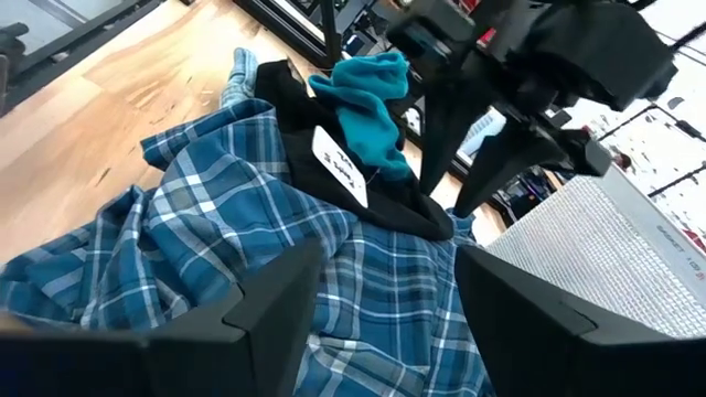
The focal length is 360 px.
Taking depth into account, the point at column 233, row 325 and the point at column 538, row 20 are twenty-three centimetres apart.
Taking depth into account, the point at column 168, row 233 and the point at column 377, row 342 are eleven centimetres apart.
Taking depth into account, the point at column 409, row 352 and the point at column 137, row 100 are twenty-six centimetres apart.
Along the camera's viewing axis, the point at column 139, row 137 is twenty-five centimetres out.
The camera sees the point at column 538, row 20 at a depth of twenty centimetres.
